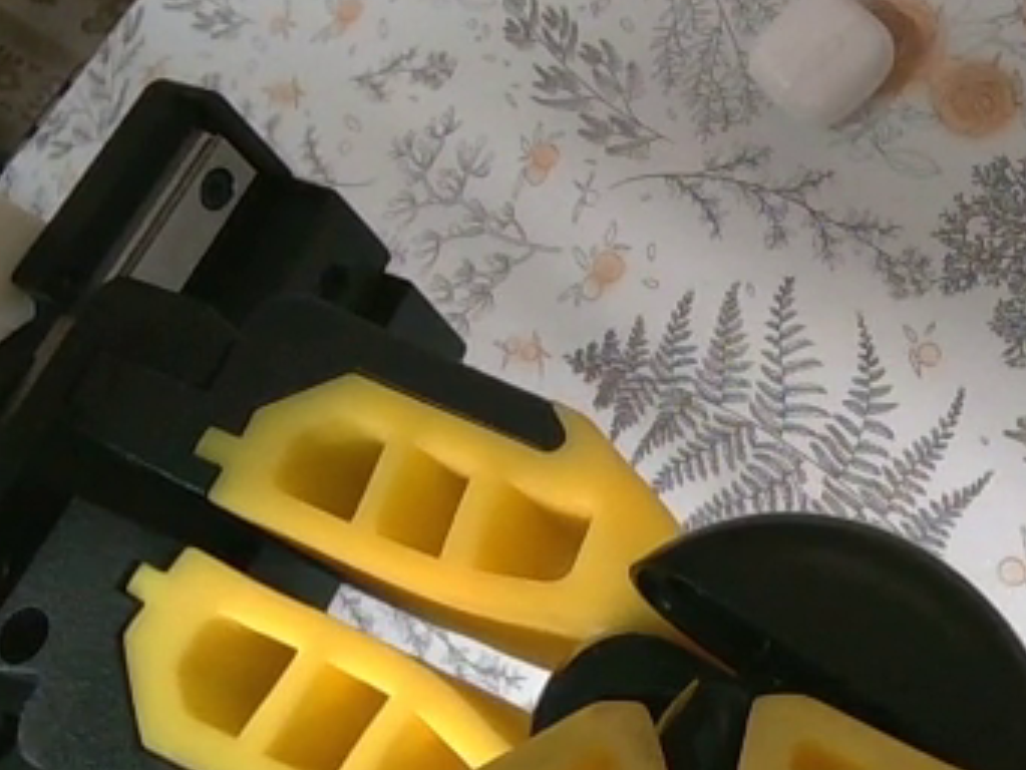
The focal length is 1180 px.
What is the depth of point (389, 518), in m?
0.129
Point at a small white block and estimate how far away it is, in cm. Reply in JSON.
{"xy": [825, 55], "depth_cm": 40.5}
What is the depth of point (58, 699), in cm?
12.1
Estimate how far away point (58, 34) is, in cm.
65.8
